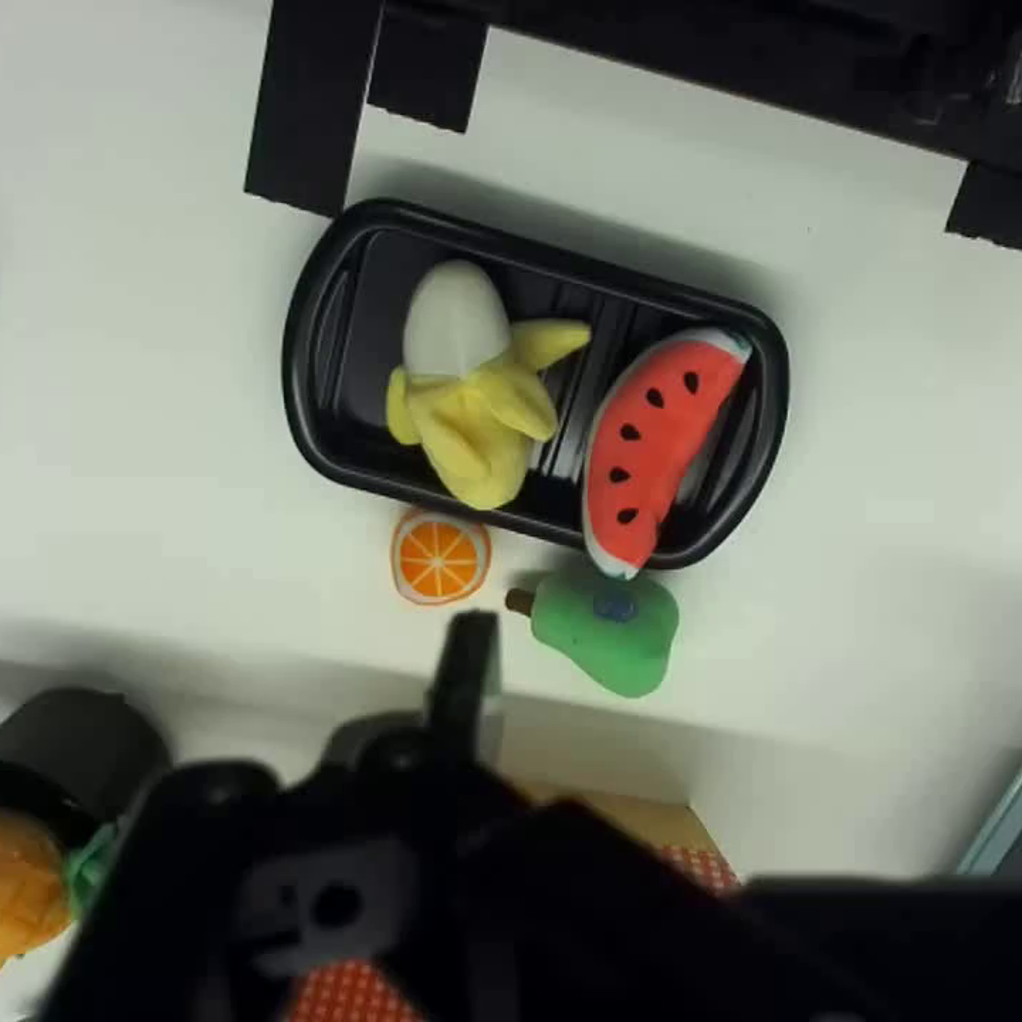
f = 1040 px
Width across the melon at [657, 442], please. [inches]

2.2 in.

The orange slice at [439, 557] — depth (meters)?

0.560 m.

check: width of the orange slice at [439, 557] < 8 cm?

Yes.

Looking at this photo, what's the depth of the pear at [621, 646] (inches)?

22.0 in.

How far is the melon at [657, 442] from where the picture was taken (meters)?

0.521 m.

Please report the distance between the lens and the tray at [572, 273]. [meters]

0.510 m.

